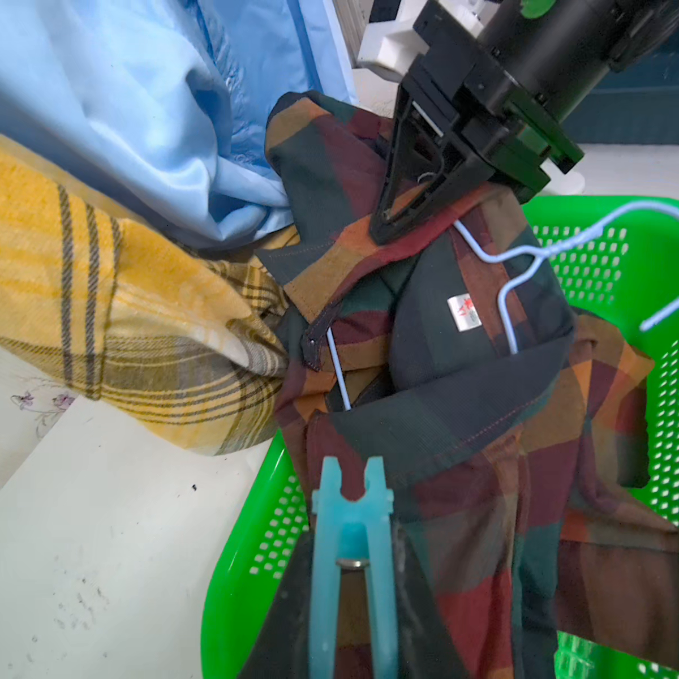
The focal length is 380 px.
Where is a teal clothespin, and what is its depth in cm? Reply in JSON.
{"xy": [351, 524], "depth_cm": 8.9}
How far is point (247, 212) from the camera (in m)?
0.288
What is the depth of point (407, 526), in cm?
18.3
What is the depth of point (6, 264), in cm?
12.3
